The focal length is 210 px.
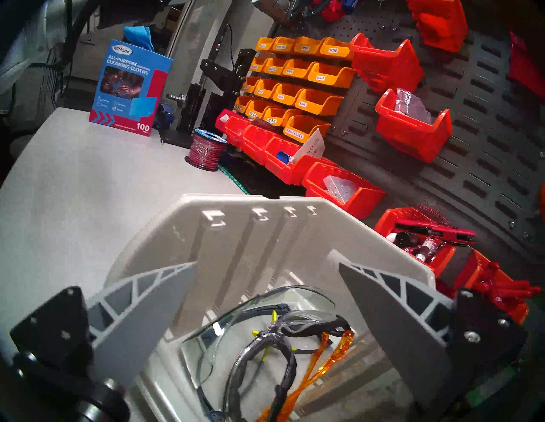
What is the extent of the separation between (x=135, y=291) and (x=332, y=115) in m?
0.60

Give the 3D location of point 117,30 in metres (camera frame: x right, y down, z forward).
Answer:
(-2.868, -3.394, 2.933)

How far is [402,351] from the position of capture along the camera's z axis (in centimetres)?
6.1

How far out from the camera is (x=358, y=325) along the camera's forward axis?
183mm

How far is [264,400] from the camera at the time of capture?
5.19 inches

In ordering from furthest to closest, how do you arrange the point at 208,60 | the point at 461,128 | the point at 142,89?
the point at 208,60, the point at 142,89, the point at 461,128

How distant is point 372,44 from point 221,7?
103.3 centimetres

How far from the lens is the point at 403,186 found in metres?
0.42

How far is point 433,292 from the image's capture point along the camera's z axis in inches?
2.44

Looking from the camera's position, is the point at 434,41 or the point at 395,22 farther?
the point at 395,22

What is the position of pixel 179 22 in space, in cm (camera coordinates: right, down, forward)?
(-78.1, -163.8, 150.0)

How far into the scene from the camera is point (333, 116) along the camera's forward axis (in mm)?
546

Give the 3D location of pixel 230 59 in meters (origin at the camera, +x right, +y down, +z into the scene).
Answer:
(-0.226, -0.887, 1.132)

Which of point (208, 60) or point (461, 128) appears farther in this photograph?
point (208, 60)

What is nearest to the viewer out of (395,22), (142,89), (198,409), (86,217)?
(198,409)

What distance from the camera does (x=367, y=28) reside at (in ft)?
1.52

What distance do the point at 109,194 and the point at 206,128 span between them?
59.4 centimetres

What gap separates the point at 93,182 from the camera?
0.29 m

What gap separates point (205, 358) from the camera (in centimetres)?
15.3

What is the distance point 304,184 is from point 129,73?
0.56 meters

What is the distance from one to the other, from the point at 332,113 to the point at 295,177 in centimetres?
23.2

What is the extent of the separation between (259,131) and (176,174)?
23.7cm

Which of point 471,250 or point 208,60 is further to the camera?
point 208,60
